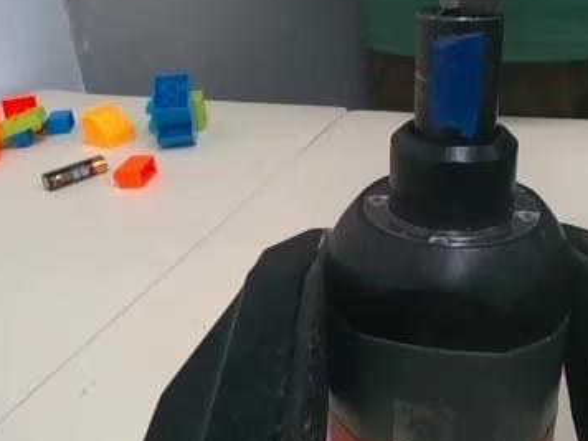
Please identify which of the spot at pixel (x=32, y=375) and the spot at pixel (x=289, y=283) is nearest the camera. Format: JSON Answer: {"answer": "spot at pixel (x=289, y=283)"}
From where this photo was taken, how far away is the spot at pixel (x=497, y=179) (centimeters)? Format: JSON Answer: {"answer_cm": 7.6}
Which is the more distant of the spot at pixel (x=75, y=431) and the spot at pixel (x=90, y=50)? Format: JSON Answer: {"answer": "spot at pixel (x=90, y=50)"}
camera to the spot at pixel (x=99, y=126) distance pls
In centimeters, please. Format: JSON Answer: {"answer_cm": 60.4}
How much is the distance from the spot at pixel (x=497, y=179) to the spot at pixel (x=32, y=375) (centimeters)? Format: JSON Answer: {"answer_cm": 29.2}
What distance separates the spot at pixel (x=271, y=215) from the camera (centimeters)? Format: JSON Answer: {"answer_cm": 44.8}
